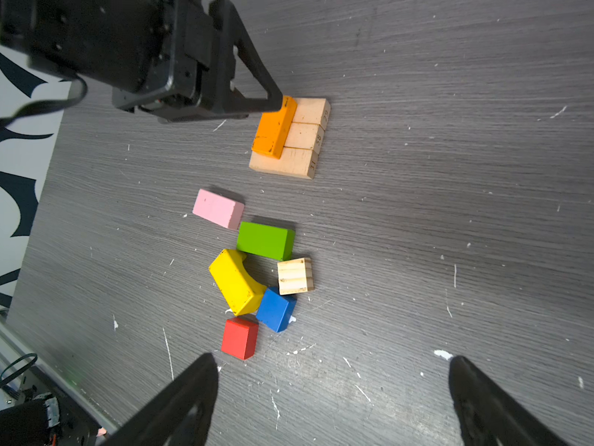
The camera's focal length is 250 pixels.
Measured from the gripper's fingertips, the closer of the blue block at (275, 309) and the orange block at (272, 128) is the blue block.
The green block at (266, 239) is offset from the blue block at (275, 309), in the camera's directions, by 1cm left, 6cm up and 2cm forward.
